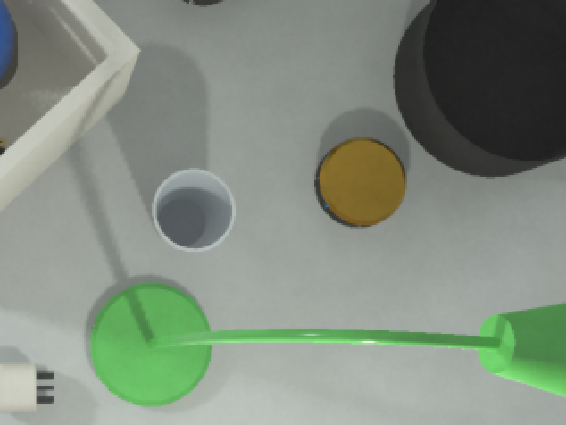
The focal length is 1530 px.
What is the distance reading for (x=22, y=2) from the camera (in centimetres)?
141.4

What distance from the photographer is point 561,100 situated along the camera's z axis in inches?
60.51

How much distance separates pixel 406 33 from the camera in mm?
1505

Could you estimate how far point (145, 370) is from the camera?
4.674 feet

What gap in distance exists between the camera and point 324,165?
4.788ft

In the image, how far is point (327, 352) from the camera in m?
1.474

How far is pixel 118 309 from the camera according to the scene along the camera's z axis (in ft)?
4.680

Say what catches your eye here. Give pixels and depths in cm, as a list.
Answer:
- can (359,183): 146.1 cm

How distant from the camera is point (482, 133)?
4.985 feet
